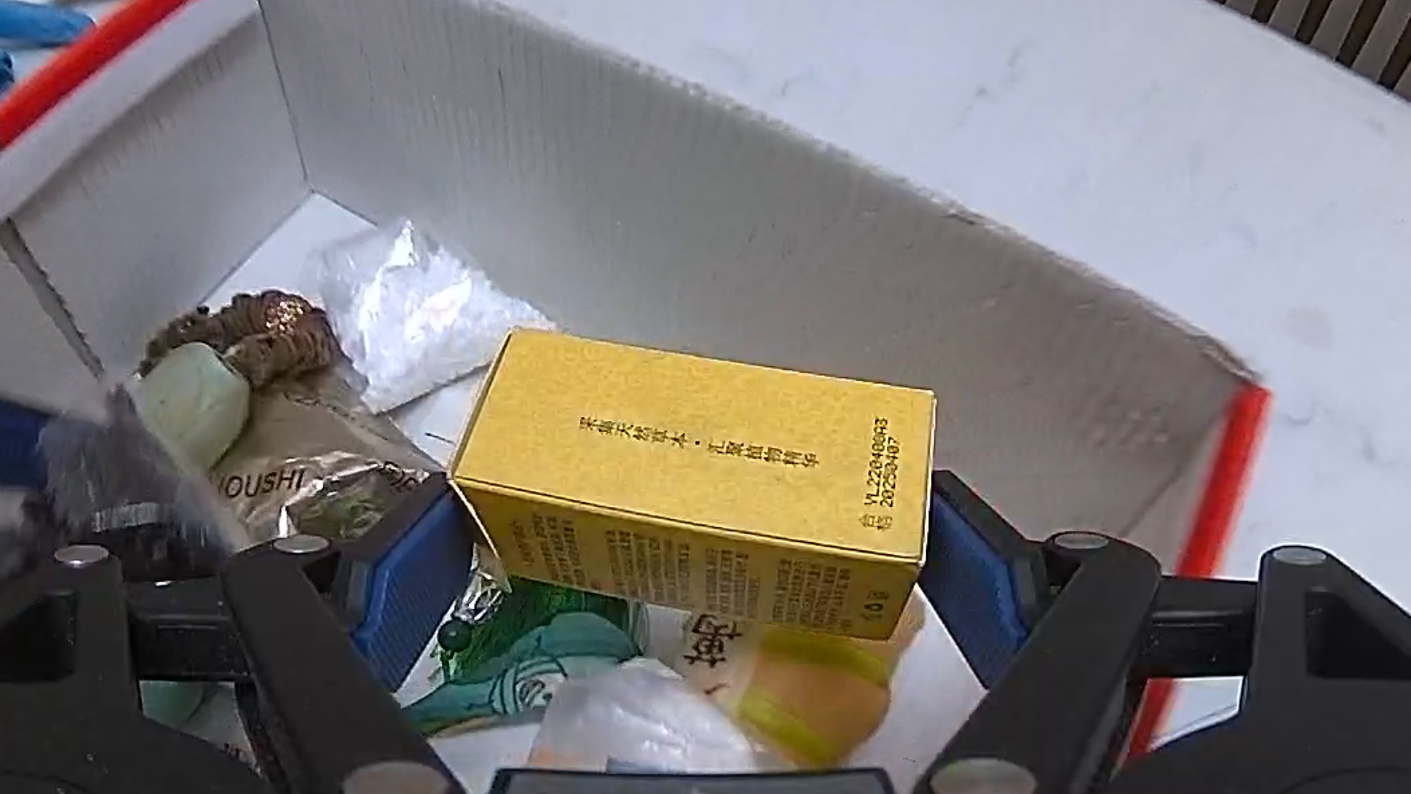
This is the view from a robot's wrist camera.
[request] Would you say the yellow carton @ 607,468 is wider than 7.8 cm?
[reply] No
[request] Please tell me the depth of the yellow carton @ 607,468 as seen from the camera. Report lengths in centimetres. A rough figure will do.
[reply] 12 cm
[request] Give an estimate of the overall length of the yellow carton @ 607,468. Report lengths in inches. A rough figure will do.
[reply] 2 in
